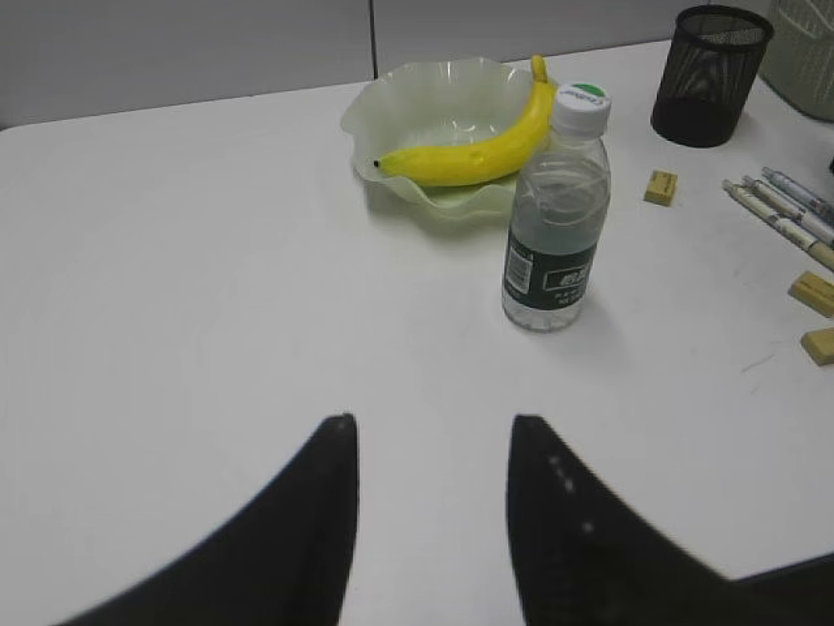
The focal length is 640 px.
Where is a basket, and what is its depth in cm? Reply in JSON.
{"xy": [798, 65], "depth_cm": 63.1}
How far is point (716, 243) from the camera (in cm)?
51.8
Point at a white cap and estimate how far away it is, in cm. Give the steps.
Pixel: (583, 103)
Edges: (553, 105), (607, 114)
Size in the image = sqrt((607 - 553)**2 + (114 - 105)**2) = 55 px
Actual size ~ 2.9 cm
Distance from the camera = focal length * actual size / size in the image = 640 * 2.9 / 55 = 33.7 cm
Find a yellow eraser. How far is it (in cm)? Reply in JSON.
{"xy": [661, 183], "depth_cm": 55.4}
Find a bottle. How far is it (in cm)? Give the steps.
Pixel: (563, 188)
Edges: (514, 199), (605, 215)
Size in the image = sqrt((605 - 514)**2 + (215 - 199)**2) = 92 px
Actual size ~ 5.6 cm
Distance from the camera = focal length * actual size / size in the image = 640 * 5.6 / 92 = 39.0 cm
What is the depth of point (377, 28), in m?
0.670
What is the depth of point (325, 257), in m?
0.514
